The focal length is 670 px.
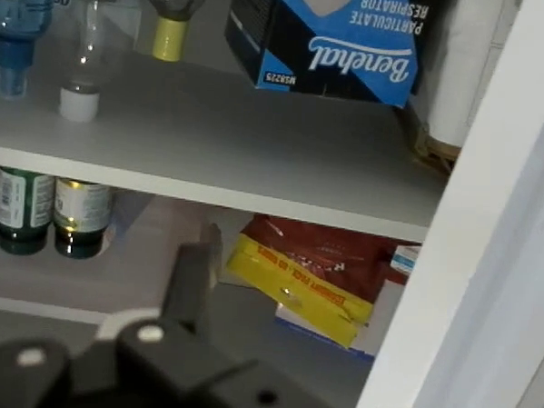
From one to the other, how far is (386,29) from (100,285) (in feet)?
1.138

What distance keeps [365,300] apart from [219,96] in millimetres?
246

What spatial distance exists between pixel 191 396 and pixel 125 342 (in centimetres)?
2.3

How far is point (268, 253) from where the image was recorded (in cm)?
67.8

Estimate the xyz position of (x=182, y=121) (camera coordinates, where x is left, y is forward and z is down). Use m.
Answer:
(0.079, 0.589, -0.074)

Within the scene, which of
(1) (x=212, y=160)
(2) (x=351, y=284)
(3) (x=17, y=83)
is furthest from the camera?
(2) (x=351, y=284)

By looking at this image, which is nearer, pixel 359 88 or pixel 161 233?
pixel 359 88

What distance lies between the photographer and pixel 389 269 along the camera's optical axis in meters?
0.617

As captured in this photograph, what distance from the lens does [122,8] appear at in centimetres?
49.0

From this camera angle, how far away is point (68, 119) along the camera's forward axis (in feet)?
1.762

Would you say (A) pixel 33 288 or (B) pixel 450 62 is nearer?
(B) pixel 450 62

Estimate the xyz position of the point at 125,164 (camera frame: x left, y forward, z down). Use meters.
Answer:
(0.110, 0.498, -0.029)

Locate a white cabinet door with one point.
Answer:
(499,165)

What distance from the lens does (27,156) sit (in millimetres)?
480

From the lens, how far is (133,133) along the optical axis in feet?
1.798

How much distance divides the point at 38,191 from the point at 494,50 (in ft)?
1.181

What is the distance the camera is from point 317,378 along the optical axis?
0.709 meters

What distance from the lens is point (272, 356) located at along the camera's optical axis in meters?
0.718
